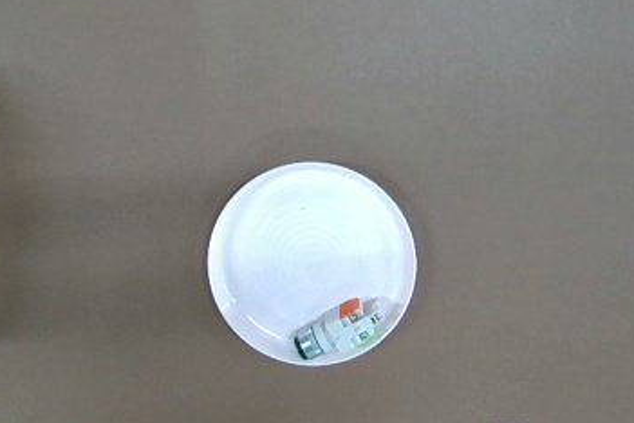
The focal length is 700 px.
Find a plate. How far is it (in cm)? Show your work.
Pixel: (313, 235)
Endpoints: (208, 264), (416, 264)
Size in pixels = 416 - 208 = 208 px
Real size: about 18.5 cm
Distance = focal length * real size / size in pixels = 700 * 18.5 / 208 = 62.3 cm
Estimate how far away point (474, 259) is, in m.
0.631
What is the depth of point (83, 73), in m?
0.619
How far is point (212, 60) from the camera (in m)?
0.614
